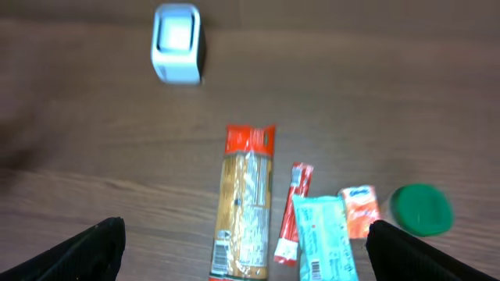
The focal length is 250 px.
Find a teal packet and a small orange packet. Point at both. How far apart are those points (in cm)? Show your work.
Teal packet: at (322, 237), depth ≈ 36.4 cm
Small orange packet: at (359, 211), depth ≈ 37.2 cm
Difference across the image ≈ 6.8 cm
Depth difference = 37.2 - 36.4 = 0.8 cm
Distance = √(difference across the image² + depth difference²) = √(6.8² + 0.8²) = 6.8 cm
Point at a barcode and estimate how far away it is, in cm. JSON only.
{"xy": [220, 255], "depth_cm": 36.4}
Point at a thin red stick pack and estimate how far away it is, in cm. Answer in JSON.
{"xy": [289, 227], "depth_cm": 38.6}
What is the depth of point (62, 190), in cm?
45.4
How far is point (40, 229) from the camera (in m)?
0.429
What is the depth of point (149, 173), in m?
0.452
